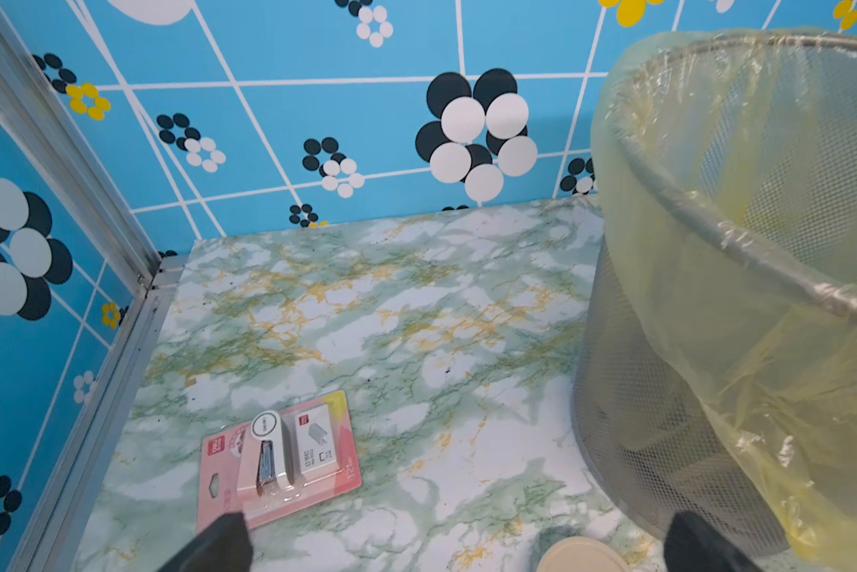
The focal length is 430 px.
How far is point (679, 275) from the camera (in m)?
0.193
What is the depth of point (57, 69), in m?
0.444
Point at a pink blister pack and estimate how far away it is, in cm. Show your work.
Location: (261, 478)
Endpoints: (198, 486), (354, 442)
Size in pixels = √((354 - 198)² + (486 - 442)²) = 162 px
Real size ≈ 13.8 cm
Distance = focal length · real size / size in pixels = 430 · 13.8 / 162 = 36.6 cm
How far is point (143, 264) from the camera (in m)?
0.584
